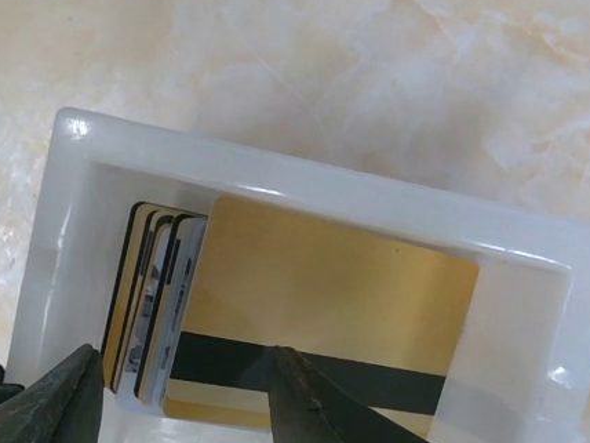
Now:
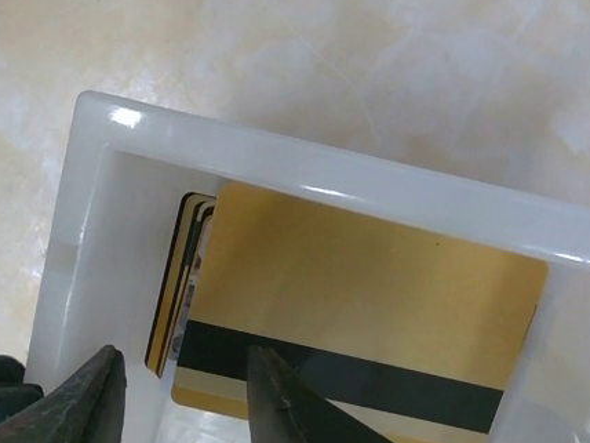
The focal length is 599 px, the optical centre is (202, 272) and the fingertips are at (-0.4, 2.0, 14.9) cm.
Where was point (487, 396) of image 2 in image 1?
[430, 382]
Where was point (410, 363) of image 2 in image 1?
[356, 355]
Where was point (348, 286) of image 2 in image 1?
[305, 286]
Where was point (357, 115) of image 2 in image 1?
[314, 133]
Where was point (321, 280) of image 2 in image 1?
[282, 282]
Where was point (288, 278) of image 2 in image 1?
[252, 280]
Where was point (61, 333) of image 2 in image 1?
[41, 335]
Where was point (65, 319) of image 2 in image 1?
[45, 322]
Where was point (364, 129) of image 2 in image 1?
[320, 146]
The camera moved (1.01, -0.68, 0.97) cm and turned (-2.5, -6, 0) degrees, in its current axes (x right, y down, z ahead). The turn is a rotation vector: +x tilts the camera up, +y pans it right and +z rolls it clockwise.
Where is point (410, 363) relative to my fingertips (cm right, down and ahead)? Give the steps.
In image 1: (356, 355)
Lens distortion: small
With the camera's turn undone = (356, 355) rotated by (2.5, 6, 0) degrees = (424, 331)
Disparity in y = 331 - 363 = -32 px
Pixels from centre = 331 - 272 = 59 px
Depth = (focal length * move down - pixels from centre * move ahead) / disparity = (599 * (-0.68) - 59 * 0.97) / (-32) = (-407.32 - 57.23) / (-32) = -464.55 / (-32) = 14.5 cm
Right of the camera = (x - centre x) * depth / focal length = (410 - 202) * 14.5 / 599 = 5.0 cm
Down from the camera = (y - centre y) * depth / focal length = (363 - 272) * 14.5 / 599 = 2.2 cm
From the fingertips = (right, down, depth) - fingertips = (5.0, 2.2, 14.5) - (-0.4, 2.0, 14.9) = (5.4, 0.2, -0.4) cm
If I closed now, would that point be between the fingertips? no
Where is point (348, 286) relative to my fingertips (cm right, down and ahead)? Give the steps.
In image 1: (305, 286)
Lens distortion: small
With the camera's turn undone = (305, 286) rotated by (2.5, 6, 0) degrees = (371, 260)
Disparity in y = 260 - 286 = -26 px
Pixels from centre = 260 - 272 = -12 px
Depth = (focal length * move down - pixels from centre * move ahead) / disparity = (599 * (-0.68) - (-12) * 0.97) / (-26) = (-407.32 - (-11.64)) / (-26) = -395.68 / (-26) = 15.2 cm
Right of the camera = (x - centre x) * depth / focal length = (348 - 202) * 15.2 / 599 = 3.7 cm
Down from the camera = (y - centre y) * depth / focal length = (286 - 272) * 15.2 / 599 = 0.4 cm
From the fingertips = (right, down, depth) - fingertips = (3.7, 0.4, 15.2) - (-0.4, 2.0, 14.9) = (4.1, -1.6, 0.3) cm
If I closed now, would that point be between the fingertips? maybe
